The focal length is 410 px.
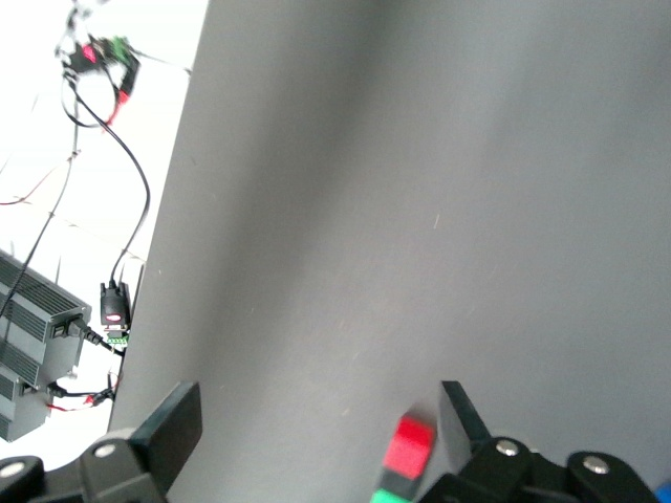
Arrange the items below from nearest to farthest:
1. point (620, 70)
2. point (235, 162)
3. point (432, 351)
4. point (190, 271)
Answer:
point (620, 70) → point (432, 351) → point (235, 162) → point (190, 271)

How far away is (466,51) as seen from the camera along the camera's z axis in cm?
35.1

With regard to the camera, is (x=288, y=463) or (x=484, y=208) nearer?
(x=484, y=208)

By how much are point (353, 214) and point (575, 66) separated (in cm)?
22.5

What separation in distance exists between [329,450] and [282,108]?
0.38 m

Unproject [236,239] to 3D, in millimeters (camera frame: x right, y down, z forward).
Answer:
(-112, -15, 447)

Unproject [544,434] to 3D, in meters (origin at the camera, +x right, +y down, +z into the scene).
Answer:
(0.197, 0.173, 0.383)

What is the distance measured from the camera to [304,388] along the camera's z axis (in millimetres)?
454

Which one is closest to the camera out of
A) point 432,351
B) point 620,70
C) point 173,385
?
point 620,70

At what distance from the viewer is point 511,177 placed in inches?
14.03

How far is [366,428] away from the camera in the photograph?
0.44m

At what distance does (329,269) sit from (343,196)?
77 mm

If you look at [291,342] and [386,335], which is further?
[291,342]

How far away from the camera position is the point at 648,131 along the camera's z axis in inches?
12.66

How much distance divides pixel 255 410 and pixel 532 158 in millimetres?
399

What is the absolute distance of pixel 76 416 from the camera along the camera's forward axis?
1.921 feet

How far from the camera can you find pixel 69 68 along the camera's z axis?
501 mm

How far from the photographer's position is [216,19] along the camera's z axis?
16.28 inches

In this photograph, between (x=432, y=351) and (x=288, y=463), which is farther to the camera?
(x=288, y=463)

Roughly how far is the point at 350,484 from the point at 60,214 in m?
0.51

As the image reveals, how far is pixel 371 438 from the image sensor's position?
439 millimetres

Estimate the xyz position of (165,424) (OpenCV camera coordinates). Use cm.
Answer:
(-5.2, 5.2, 12.2)

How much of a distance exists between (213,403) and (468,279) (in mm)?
338
